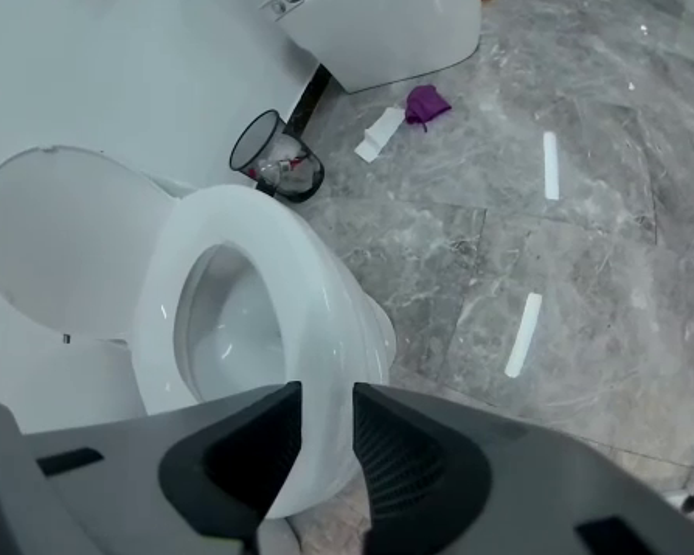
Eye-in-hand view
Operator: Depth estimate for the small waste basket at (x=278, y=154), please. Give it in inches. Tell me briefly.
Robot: 28 in.
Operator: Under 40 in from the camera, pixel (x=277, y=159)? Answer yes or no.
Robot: Yes
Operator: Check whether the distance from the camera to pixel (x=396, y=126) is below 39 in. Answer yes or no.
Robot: Yes
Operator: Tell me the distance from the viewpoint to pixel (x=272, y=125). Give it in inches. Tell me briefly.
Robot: Maybe 27 in.
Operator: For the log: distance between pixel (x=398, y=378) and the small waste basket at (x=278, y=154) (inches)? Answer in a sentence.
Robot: That's roughly 30 in.
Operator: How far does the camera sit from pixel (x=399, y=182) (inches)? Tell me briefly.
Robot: 25 in.
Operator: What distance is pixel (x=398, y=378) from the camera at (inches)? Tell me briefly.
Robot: Roughly 20 in from the viewpoint.
